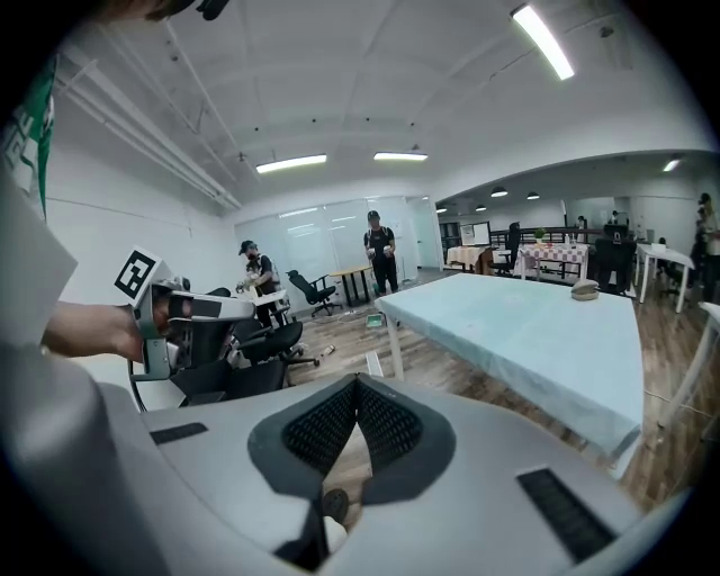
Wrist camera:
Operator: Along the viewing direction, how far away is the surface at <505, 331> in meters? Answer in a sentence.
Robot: The camera sees the surface at <505, 331> at a depth of 0.46 metres.
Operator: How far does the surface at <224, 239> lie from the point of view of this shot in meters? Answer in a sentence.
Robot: Relative to the camera, the surface at <224, 239> sits at a depth of 3.02 metres.
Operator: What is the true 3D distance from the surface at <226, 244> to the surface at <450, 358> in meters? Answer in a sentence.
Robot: The direct distance between the surface at <226, 244> and the surface at <450, 358> works out to 4.41 metres.
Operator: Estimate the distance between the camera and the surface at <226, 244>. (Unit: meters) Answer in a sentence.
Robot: From where the picture was taken, the surface at <226, 244> is about 3.08 metres away.
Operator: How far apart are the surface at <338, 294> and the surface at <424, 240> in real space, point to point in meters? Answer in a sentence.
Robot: The surface at <338, 294> and the surface at <424, 240> are 3.15 metres apart.
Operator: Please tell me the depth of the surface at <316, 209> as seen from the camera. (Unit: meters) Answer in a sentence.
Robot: The distance from the camera to the surface at <316, 209> is 3.61 metres.
